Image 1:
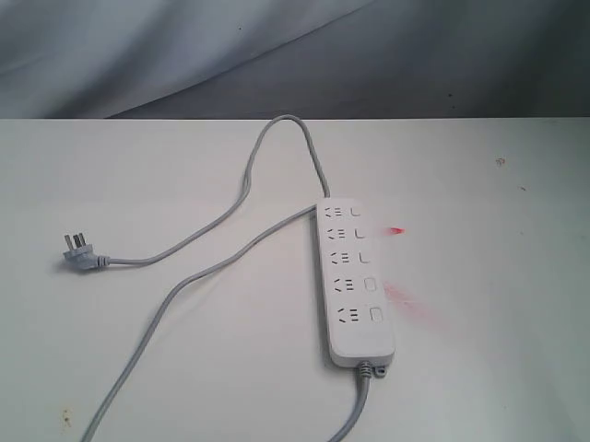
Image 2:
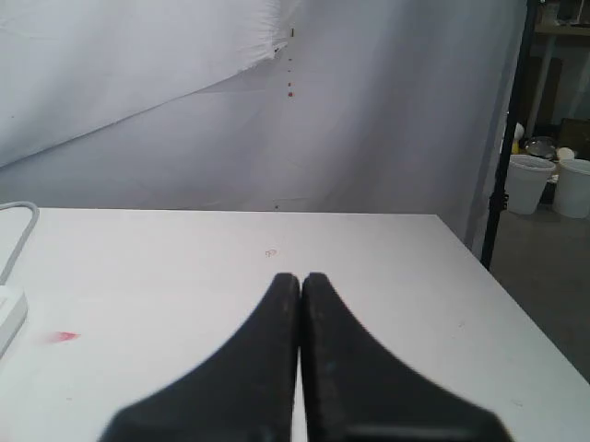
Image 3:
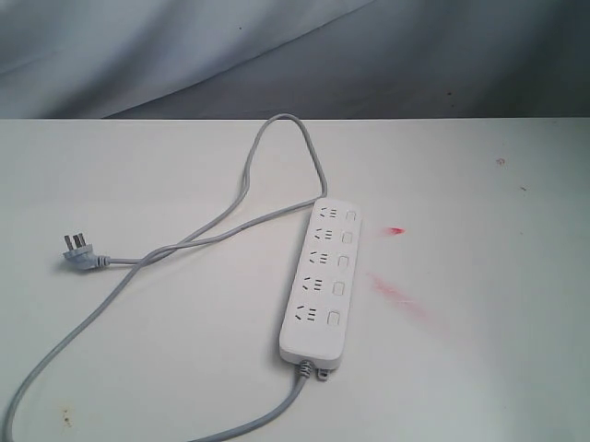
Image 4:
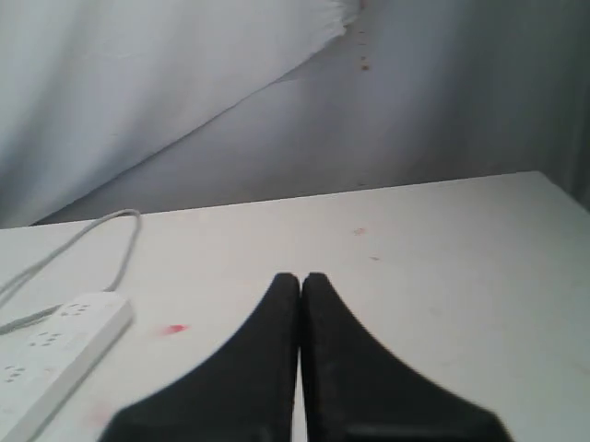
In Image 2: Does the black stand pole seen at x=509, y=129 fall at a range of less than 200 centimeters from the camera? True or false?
True.

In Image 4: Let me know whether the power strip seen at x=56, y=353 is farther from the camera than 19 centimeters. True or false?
True.

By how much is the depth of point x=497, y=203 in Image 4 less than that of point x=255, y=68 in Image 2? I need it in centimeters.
28.4 centimeters.

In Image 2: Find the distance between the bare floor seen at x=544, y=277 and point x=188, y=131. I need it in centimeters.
162.6 centimeters.

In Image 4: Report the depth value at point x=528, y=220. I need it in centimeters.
56.2 centimeters.

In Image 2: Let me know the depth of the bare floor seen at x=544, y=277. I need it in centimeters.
187.4 centimeters.

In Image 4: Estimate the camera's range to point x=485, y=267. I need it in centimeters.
48.5 centimeters.

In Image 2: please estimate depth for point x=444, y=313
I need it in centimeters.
49.5 centimeters.

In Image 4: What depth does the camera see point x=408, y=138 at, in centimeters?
94.7 centimeters.

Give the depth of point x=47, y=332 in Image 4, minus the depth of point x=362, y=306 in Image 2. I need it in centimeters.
-6.6 centimeters.

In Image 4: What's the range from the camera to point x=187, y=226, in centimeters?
67.9 centimeters.

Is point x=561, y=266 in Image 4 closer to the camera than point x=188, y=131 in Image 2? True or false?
True.

